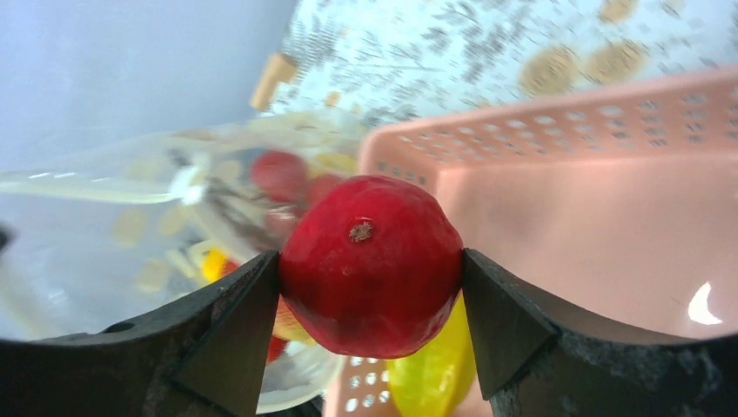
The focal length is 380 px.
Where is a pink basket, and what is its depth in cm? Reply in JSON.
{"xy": [580, 182], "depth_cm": 24.2}
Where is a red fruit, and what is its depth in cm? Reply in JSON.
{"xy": [370, 258], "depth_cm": 12.1}
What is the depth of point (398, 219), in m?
0.127
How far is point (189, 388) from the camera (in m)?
0.075
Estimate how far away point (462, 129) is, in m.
0.225
